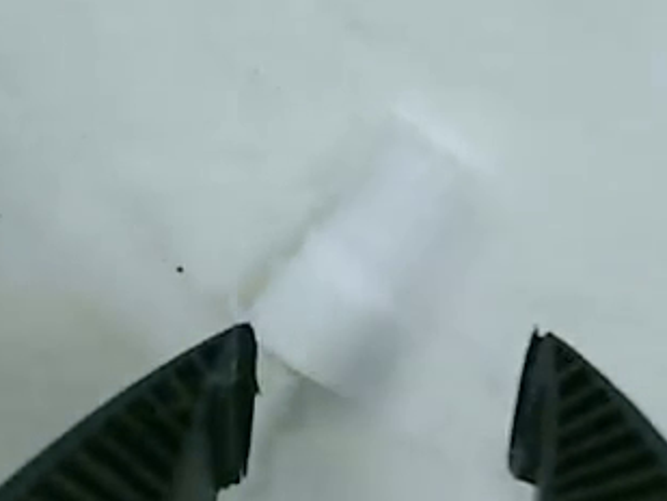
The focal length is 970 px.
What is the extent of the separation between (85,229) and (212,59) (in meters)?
0.038

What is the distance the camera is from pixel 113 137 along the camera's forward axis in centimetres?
16.8

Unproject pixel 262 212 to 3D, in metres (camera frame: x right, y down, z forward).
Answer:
(-0.012, -0.007, 0.168)

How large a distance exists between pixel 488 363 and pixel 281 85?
2.35 inches

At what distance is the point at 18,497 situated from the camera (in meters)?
0.098

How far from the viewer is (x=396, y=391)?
17.2 cm

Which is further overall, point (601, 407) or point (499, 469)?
point (499, 469)

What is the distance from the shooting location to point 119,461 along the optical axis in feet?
0.352

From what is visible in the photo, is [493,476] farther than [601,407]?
Yes

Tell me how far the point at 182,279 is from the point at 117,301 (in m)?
0.013

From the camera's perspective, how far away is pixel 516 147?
16.2 centimetres

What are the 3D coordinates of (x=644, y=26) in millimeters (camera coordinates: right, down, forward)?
(50, -36, 157)

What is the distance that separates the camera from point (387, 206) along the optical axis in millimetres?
166

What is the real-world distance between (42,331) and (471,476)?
82 mm

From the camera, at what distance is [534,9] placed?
0.518ft

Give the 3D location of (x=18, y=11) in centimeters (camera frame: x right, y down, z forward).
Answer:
(-5.3, -4.0, 16.5)

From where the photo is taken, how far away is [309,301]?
169 millimetres

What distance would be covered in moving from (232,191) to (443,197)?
36 mm

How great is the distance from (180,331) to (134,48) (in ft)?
0.164

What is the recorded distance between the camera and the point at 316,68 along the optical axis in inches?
6.41
